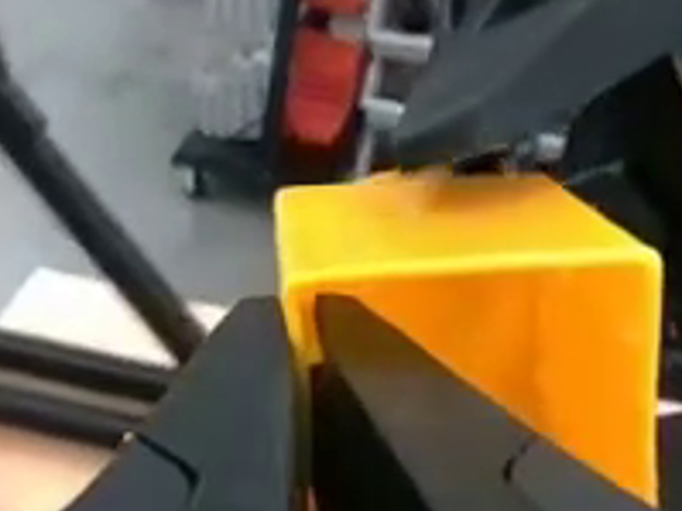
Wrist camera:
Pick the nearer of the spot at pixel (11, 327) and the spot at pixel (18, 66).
The spot at pixel (11, 327)
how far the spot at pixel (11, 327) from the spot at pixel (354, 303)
682 mm
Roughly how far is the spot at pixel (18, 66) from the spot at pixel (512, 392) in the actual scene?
3421 mm
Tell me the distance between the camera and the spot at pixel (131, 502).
65 mm
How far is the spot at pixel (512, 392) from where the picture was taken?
106 mm
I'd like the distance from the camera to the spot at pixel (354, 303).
103 mm
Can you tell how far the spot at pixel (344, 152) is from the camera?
2437 mm
